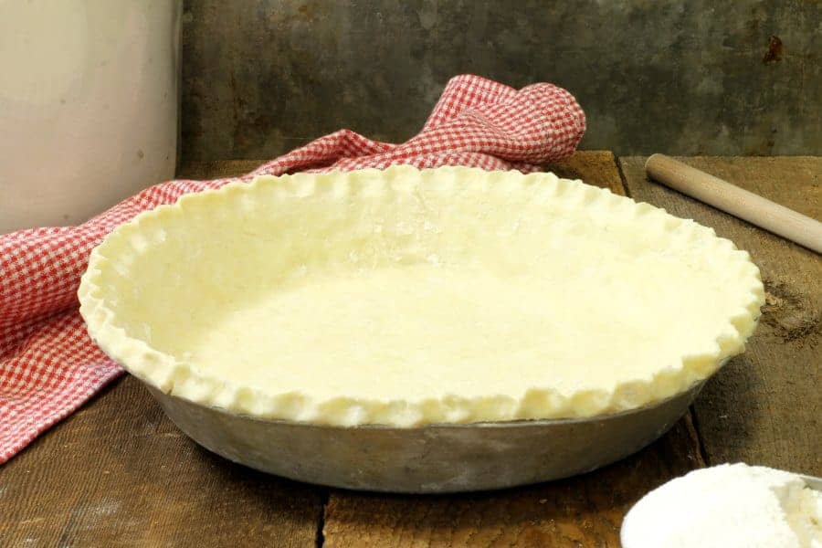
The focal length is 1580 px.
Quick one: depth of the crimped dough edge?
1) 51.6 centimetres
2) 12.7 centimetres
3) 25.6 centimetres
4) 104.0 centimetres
1
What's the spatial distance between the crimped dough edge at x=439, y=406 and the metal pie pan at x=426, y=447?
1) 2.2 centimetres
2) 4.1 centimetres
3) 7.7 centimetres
1
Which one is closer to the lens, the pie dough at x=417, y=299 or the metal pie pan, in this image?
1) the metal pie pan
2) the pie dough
1
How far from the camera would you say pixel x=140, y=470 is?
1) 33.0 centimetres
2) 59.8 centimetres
2
